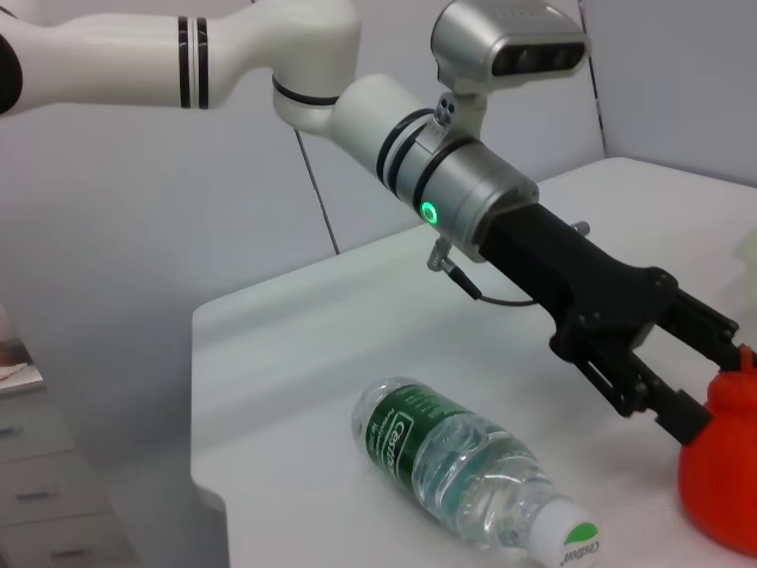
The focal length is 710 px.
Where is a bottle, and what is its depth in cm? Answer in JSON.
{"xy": [473, 468], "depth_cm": 37.2}
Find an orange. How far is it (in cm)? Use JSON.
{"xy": [728, 475], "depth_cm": 33.2}
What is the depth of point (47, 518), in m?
1.746
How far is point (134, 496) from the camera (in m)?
0.995
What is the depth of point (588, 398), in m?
0.494
